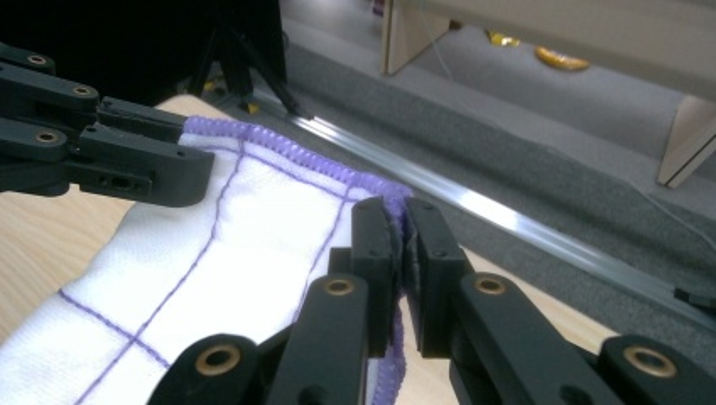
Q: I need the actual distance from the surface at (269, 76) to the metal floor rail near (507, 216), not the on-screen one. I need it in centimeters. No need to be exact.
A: 100 cm
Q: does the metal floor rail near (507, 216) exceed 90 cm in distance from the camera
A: yes
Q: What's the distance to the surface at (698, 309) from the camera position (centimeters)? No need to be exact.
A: 99 cm
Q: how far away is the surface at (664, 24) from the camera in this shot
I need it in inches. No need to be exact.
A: 40 in
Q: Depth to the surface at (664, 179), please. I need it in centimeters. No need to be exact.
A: 127 cm
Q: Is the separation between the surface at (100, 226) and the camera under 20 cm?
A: no
